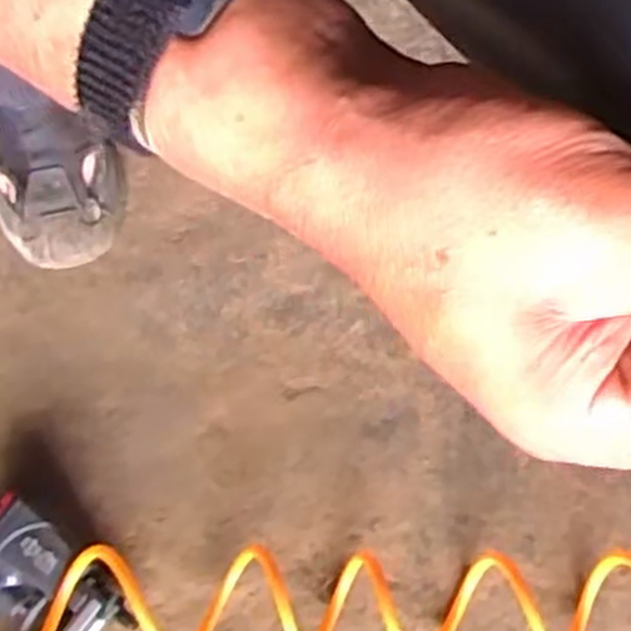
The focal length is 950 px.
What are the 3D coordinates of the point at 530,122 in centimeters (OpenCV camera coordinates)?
(4.6, -4.1, 19.8)

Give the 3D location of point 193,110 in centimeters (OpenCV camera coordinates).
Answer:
(-2.8, -4.8, 22.3)

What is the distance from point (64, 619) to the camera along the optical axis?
0.719 metres

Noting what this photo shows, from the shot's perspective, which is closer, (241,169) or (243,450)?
(241,169)

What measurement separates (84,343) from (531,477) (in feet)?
1.301

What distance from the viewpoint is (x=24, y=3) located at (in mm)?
234

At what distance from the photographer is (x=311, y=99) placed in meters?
0.218

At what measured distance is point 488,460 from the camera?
76.2 cm

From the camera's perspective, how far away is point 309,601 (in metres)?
0.732

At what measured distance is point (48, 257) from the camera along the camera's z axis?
0.832 m

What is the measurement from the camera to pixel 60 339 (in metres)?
0.844

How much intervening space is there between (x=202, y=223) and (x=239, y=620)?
1.128 feet

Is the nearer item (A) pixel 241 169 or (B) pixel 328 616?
(A) pixel 241 169

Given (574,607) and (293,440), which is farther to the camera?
(293,440)

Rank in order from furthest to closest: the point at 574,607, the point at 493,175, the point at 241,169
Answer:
the point at 574,607 → the point at 241,169 → the point at 493,175

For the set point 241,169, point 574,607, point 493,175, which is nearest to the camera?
point 493,175

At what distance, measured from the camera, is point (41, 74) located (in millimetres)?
244

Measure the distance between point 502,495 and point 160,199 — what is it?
405mm

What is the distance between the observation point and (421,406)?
2.556 feet

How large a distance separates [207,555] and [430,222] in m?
0.603

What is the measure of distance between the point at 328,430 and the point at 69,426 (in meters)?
0.219

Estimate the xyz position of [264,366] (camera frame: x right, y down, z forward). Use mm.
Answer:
(-42, 43, 809)

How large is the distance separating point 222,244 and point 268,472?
207 millimetres
